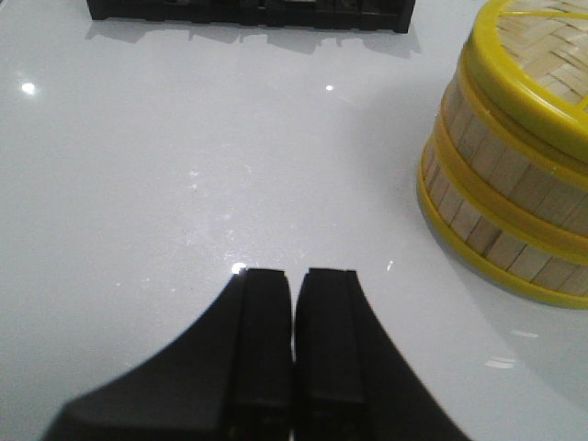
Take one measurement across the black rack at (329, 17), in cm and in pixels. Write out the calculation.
Real span ≈ 39.9 cm
Edge pixels: (92, 16), (411, 16)
Span in the image = 411 − 92 = 319 px
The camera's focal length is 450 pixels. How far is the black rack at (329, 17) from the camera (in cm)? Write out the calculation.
Distance from the camera = focal length × real span / span in the image = 450 × 39.9 / 319 = 56.3 cm
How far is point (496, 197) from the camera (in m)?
0.313
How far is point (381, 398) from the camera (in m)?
0.074
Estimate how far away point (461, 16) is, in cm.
62.5
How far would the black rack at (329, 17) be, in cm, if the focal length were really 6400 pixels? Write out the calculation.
Distance from the camera = focal length × real span / span in the image = 6400 × 39.9 / 319 = 800.5 cm
